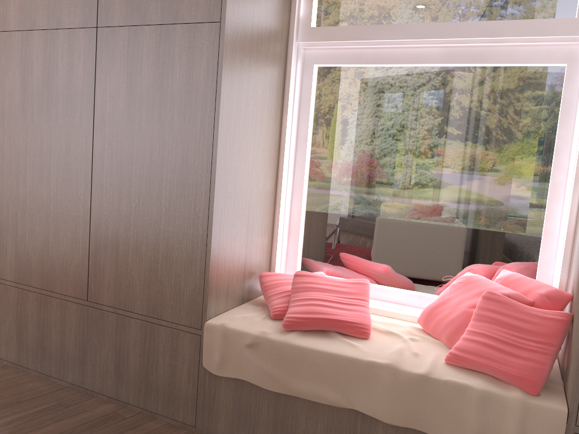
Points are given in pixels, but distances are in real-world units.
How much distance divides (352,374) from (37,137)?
76.2 inches

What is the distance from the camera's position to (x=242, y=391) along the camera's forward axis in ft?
7.06

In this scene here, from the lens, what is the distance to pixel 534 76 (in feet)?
7.35

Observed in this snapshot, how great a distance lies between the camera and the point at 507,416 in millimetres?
1696

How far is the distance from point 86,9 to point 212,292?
4.77ft

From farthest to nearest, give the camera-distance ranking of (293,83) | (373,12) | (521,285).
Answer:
1. (293,83)
2. (373,12)
3. (521,285)

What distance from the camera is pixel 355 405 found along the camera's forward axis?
6.31 feet

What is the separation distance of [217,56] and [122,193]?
78 cm

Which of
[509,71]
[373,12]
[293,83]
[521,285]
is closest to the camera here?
[521,285]

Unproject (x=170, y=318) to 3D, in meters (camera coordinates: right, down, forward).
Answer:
(-0.54, 0.46, 2.28)

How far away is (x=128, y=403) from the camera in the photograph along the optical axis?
2.43 meters

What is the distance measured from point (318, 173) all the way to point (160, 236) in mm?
917

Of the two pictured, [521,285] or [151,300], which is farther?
[151,300]

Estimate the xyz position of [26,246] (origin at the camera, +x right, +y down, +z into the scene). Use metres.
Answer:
(-1.39, 0.16, 2.65)

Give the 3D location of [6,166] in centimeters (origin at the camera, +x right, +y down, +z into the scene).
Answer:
(-151, -27, 267)

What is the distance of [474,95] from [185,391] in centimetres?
192

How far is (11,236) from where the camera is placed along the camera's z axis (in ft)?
8.83

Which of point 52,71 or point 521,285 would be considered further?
point 52,71

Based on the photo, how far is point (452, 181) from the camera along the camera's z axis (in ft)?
7.94

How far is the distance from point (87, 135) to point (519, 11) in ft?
6.73

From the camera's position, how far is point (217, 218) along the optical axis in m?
2.18

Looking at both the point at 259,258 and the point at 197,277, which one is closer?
the point at 197,277

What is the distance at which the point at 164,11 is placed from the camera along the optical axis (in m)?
2.18
